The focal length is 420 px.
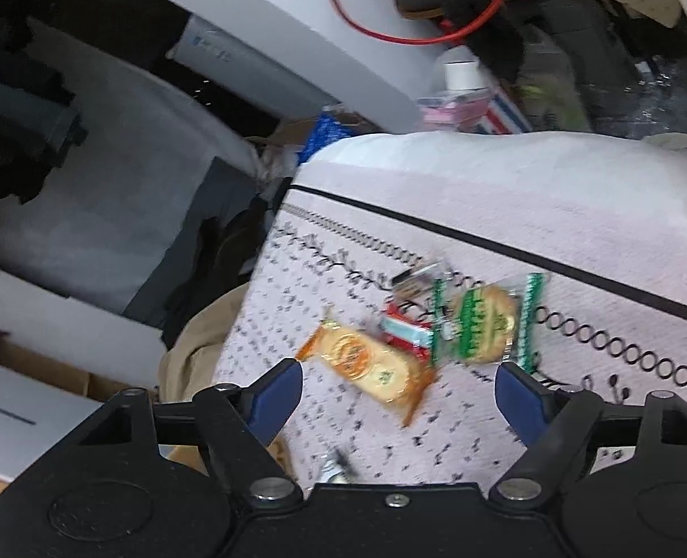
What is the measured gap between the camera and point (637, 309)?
178 millimetres

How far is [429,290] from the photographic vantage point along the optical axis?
1.013 feet

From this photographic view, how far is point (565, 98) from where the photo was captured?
0.629 meters

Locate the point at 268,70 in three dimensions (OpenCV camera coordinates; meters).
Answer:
(-0.254, -0.651, 1.212)

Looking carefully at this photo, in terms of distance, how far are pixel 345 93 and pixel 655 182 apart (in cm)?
87.3

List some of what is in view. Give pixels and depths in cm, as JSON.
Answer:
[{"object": "green-striped cookie", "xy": [483, 326], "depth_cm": 24.1}, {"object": "orange pack", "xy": [367, 361], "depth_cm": 28.3}, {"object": "red-and-teal pack", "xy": [408, 331], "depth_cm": 29.5}]

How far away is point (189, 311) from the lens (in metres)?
1.630

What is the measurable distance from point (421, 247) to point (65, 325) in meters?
1.854

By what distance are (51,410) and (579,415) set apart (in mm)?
1662

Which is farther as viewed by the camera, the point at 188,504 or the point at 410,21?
the point at 410,21

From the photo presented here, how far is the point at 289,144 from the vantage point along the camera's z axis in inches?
71.03

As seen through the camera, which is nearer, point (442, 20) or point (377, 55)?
point (442, 20)

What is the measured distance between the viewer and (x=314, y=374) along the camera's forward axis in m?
0.394

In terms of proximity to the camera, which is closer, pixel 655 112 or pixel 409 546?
pixel 409 546

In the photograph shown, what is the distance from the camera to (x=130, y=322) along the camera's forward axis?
1.745m

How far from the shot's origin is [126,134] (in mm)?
1673

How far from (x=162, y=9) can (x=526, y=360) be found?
7.041 feet

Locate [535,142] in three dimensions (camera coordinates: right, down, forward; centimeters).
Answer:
(13.3, -9.6, 26.3)
